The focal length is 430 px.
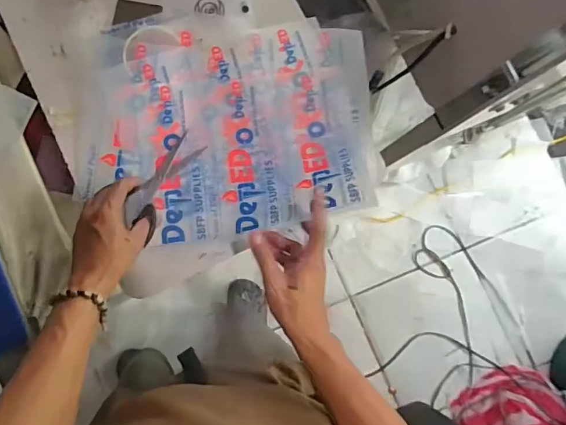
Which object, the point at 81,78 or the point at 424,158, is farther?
the point at 424,158

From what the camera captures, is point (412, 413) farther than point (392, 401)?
No

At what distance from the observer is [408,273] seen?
1420 mm

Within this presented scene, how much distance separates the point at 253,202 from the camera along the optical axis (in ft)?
1.956

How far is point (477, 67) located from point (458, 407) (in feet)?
3.381

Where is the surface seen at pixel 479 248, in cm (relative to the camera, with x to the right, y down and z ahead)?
(58.1, 10.9, 146.3)

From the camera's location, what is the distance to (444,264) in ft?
4.711

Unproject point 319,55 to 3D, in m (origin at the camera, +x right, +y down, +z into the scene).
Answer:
(0.047, -0.230, 0.645)

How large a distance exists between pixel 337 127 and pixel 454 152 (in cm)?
94.3

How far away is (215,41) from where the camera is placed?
611 mm

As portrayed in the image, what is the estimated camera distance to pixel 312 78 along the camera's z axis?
0.641 metres

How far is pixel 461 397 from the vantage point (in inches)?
52.39

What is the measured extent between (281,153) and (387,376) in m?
0.952

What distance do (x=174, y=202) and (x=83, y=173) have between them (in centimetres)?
13.4

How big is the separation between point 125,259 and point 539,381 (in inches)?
50.88

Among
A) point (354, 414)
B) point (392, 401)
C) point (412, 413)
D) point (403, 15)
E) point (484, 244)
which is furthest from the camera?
point (484, 244)

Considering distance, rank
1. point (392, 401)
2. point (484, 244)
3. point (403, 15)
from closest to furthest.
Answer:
point (403, 15) → point (392, 401) → point (484, 244)

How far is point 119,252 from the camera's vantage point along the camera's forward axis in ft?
1.541

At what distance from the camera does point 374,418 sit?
437mm

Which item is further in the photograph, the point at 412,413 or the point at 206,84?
the point at 412,413

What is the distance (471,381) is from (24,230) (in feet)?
4.156

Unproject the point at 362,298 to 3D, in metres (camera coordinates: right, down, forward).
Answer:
(0.220, 0.255, 1.358)

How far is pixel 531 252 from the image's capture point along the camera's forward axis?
4.914 ft
